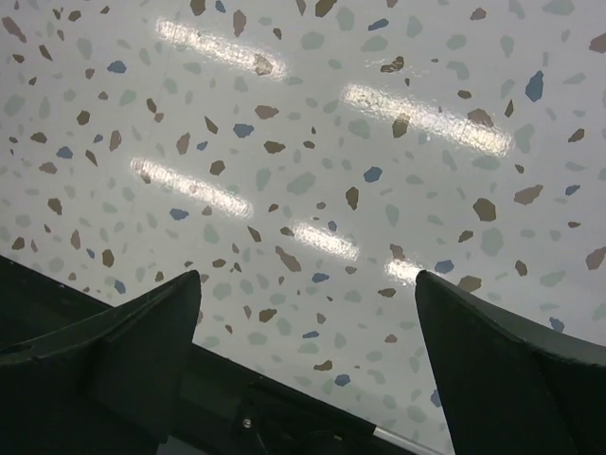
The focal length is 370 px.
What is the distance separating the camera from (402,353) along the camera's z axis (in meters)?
0.34

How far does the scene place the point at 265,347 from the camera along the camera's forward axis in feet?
1.20

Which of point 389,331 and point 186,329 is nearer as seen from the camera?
point 186,329

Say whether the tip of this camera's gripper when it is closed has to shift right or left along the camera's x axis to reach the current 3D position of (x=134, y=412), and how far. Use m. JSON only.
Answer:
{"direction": "left", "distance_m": 0.043}

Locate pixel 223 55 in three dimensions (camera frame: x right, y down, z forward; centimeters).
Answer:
(-7.5, -15.4, 32.2)

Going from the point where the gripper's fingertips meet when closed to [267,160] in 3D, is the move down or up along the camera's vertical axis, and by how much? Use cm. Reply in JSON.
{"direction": "up", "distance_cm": 8.2}

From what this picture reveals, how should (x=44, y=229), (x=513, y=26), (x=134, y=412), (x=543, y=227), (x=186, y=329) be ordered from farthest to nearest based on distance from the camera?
(x=44, y=229), (x=543, y=227), (x=513, y=26), (x=186, y=329), (x=134, y=412)

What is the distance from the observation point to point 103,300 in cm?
39.3

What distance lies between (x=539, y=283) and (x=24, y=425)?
1.125 feet

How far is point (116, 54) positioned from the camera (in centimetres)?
34.0

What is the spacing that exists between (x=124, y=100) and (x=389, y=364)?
13.78 inches

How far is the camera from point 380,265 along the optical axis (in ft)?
1.08

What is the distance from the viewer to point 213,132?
0.34 meters

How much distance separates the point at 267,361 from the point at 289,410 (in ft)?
0.17

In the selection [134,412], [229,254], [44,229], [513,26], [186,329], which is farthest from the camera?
[44,229]

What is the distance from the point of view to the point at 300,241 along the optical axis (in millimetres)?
340

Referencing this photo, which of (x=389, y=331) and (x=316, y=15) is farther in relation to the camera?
(x=389, y=331)

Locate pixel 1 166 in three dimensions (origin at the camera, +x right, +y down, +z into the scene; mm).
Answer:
(-325, -70, 387)

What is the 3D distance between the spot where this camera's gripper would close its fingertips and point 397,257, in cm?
19.3

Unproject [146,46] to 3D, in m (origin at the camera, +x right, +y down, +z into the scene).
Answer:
(-0.149, -0.168, 0.333)

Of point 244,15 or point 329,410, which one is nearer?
point 244,15

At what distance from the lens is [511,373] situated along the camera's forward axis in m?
0.08

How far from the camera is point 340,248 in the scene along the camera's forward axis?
0.33m

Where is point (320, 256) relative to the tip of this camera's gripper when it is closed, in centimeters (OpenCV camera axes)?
(1.0, 0.3, 19.0)

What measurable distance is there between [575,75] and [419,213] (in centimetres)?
15.2

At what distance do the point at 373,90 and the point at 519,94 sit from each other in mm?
112

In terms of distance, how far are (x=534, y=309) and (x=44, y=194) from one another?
1.584 feet
